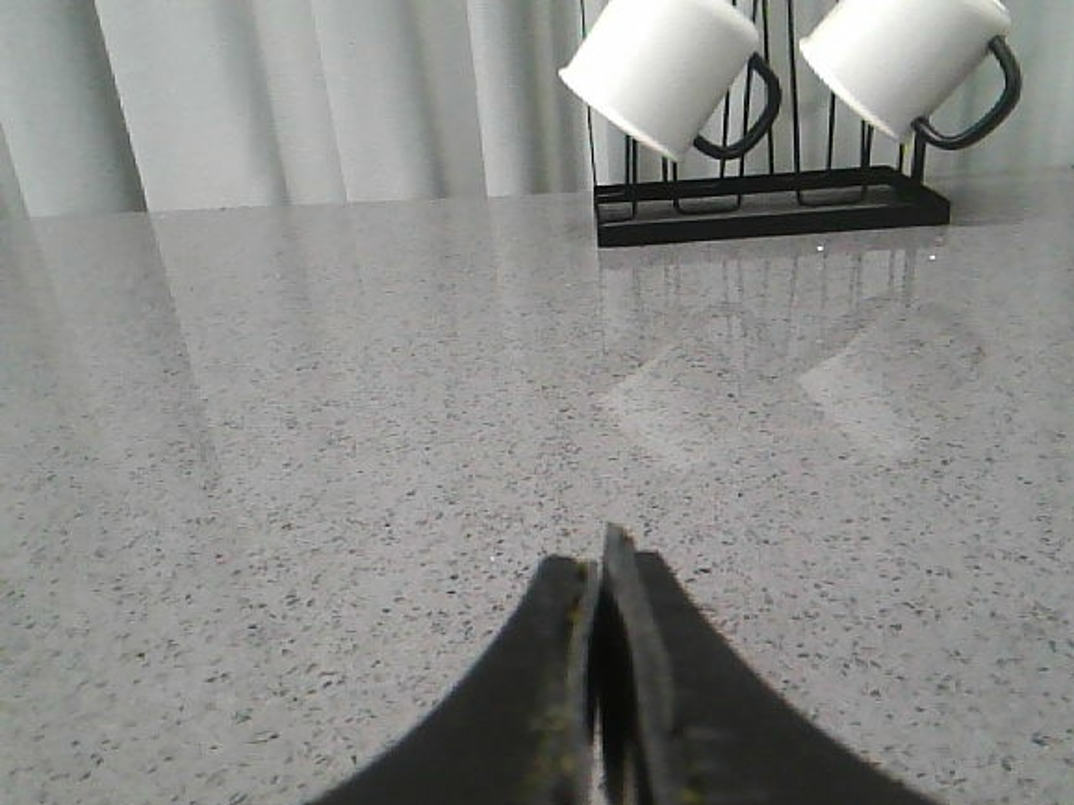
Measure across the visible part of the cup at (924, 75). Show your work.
Real span ~ 11.2 cm
Endpoints: (818, 75), (1021, 75)
Span in pixels = 1021 - 818 = 203 px
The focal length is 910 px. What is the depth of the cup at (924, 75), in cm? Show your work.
Depth = focal length * real span / span in pixels = 910 * 11.2 / 203 = 50.2 cm
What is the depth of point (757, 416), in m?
0.350
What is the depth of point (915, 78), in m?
0.522
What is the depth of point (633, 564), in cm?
11.5
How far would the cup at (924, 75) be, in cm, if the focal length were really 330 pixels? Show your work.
Depth = focal length * real span / span in pixels = 330 * 11.2 / 203 = 18.2 cm
